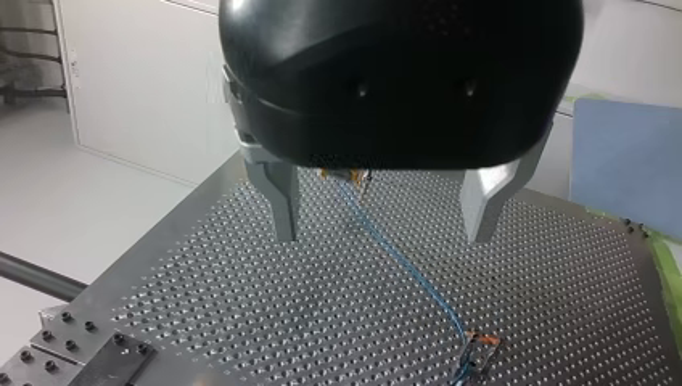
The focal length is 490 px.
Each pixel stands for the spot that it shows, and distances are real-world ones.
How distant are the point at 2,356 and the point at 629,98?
1840mm

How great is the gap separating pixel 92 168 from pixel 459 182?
156.9 cm

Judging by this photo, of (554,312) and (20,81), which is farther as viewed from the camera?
(20,81)

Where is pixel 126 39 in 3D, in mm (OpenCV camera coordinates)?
(-758, -582, 1689)

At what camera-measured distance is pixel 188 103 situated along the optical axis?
5.769ft

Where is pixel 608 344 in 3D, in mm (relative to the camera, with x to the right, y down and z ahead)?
(379, 198, 709)

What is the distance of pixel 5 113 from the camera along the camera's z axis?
84.86 inches

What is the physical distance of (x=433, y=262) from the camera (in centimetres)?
78.4

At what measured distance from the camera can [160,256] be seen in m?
0.678

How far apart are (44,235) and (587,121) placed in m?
1.703

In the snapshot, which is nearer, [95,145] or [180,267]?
[180,267]

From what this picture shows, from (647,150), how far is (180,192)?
5.220 feet

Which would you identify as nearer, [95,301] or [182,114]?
[95,301]

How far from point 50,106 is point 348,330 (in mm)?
2209

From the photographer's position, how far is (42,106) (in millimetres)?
2246

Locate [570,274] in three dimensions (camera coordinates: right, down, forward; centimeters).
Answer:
(37.8, 11.1, 82.9)

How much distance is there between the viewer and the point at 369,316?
0.665m

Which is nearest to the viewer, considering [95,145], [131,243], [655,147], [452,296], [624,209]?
[452,296]

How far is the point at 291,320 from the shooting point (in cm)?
63.2

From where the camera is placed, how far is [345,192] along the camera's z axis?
901 mm

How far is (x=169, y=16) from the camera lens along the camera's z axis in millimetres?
1597

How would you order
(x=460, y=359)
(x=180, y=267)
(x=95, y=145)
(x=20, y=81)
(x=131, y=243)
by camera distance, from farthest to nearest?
(x=20, y=81) > (x=95, y=145) > (x=131, y=243) > (x=180, y=267) > (x=460, y=359)

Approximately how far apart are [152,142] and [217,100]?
1.246ft
